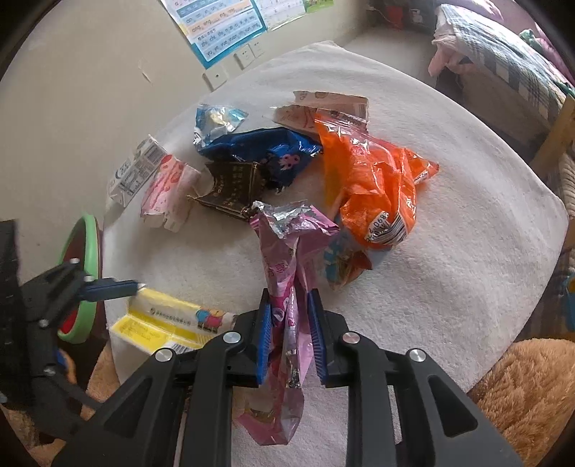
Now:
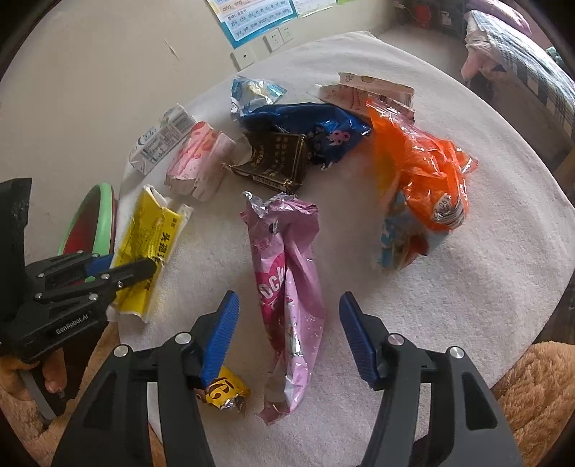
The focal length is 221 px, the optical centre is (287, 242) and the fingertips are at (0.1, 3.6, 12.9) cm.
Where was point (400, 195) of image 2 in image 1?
[339, 215]
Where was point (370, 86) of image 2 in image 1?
[324, 101]
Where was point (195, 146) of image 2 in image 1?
[164, 179]
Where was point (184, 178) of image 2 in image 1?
[155, 212]
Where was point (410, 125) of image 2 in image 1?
[364, 136]
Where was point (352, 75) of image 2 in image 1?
[305, 92]
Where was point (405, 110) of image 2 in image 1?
[358, 122]
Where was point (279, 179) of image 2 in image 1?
[236, 208]
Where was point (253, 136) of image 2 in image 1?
[213, 166]
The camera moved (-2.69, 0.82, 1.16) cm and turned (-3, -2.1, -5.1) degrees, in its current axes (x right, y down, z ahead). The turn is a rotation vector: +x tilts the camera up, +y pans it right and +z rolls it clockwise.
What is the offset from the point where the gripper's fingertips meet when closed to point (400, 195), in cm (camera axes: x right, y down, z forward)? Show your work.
Match in image 1: (339, 215)
Lens distortion: too large to triangulate
Depth by eye ≈ 11.4 cm
Right of the camera ≈ 6.5 cm
Down from the camera ≈ -2.7 cm
Offset = (right, down, depth) - fingertips = (6.5, -2.7, 11.4) - (0.1, 3.6, 12.9) = (6.4, -6.3, -1.5) cm
Is that point where the fingertips would close? no
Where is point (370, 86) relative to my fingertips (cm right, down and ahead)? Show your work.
Match in image 1: (324, 101)
Lens distortion: too large to triangulate
Depth by eye ≈ 17.1 cm
Right of the camera ≈ 8.5 cm
Down from the camera ≈ -15.9 cm
Offset = (right, down, depth) - fingertips = (8.5, -15.9, 17.1) - (0.1, 3.6, 12.9) = (8.4, -19.5, 4.2) cm
Is that point where the fingertips would close? no
